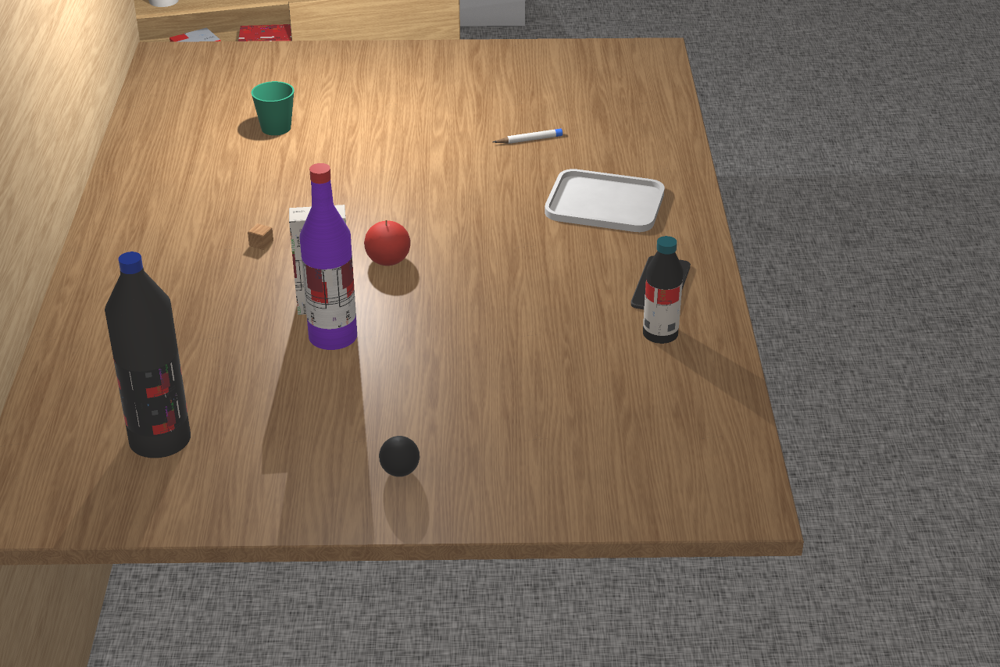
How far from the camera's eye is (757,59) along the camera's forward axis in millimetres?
4721

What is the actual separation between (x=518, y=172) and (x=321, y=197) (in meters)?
0.64

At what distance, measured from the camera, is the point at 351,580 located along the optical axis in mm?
3012

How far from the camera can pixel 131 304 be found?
213.1cm

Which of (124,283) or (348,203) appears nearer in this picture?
(124,283)

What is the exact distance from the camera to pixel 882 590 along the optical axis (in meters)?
2.99

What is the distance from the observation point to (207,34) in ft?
11.67

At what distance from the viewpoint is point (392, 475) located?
7.295ft

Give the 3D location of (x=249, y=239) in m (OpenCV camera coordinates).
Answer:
(-0.420, -0.158, 2.700)

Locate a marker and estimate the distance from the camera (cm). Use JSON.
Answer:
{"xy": [530, 136], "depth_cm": 298.6}

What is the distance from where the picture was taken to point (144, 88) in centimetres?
316.3

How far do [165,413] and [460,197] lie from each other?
0.80 meters

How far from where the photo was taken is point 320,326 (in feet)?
8.04

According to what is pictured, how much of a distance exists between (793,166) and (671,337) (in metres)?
1.87

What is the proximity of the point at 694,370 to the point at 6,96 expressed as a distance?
110.8 centimetres

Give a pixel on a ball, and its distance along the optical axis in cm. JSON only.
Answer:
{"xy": [399, 456], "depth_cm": 220.4}

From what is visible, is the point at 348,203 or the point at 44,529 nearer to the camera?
the point at 44,529

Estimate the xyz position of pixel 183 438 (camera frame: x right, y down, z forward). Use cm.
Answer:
(-44.9, 14.9, 228.4)

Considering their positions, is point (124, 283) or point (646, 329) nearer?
point (124, 283)
